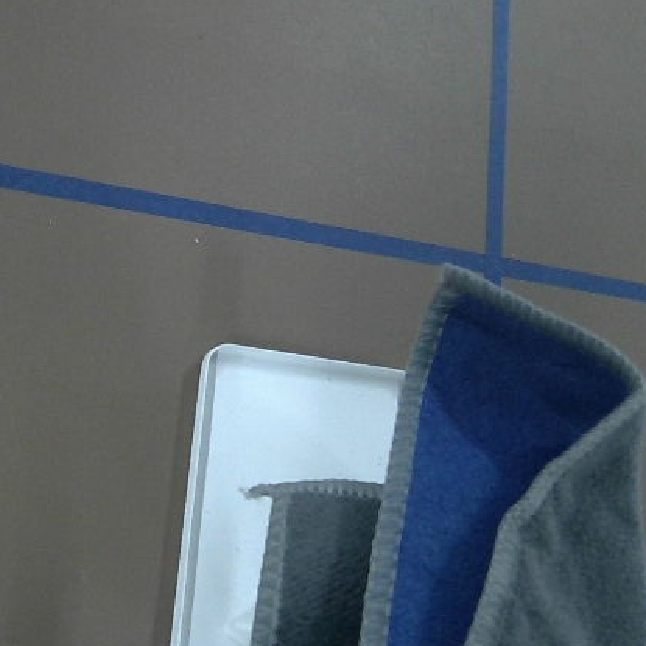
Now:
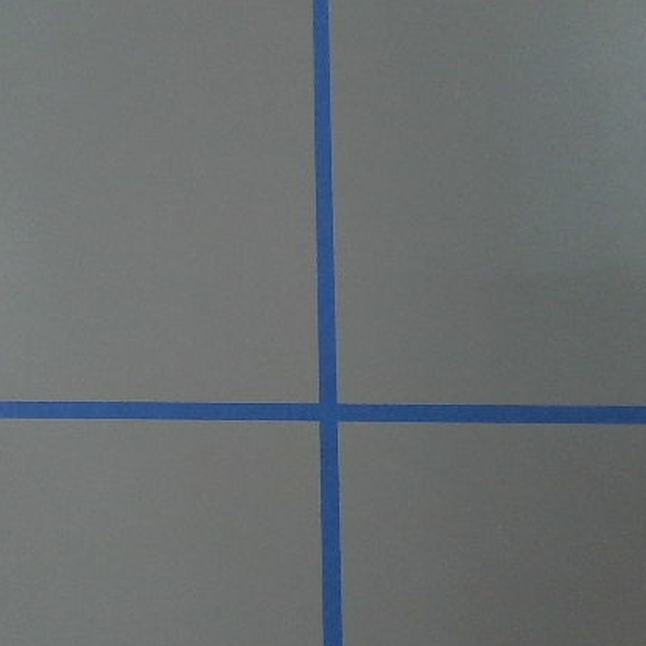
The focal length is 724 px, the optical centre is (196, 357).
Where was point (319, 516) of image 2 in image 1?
out of view
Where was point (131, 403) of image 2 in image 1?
out of view
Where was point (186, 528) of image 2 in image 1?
out of view
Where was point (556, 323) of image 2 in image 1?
out of view
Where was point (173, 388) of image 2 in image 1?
out of view
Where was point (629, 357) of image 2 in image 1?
[31, 106]
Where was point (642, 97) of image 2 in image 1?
out of view
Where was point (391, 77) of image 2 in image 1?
out of view
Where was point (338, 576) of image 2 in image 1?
out of view
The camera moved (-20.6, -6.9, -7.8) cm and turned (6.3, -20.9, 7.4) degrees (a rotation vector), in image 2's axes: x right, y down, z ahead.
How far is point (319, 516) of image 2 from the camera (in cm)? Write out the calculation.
Match in image 1: out of view, so can't triangulate
Depth ≈ 39.9 cm
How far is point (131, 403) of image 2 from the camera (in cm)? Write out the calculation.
Match in image 1: out of view, so can't triangulate
Depth ≈ 42.0 cm
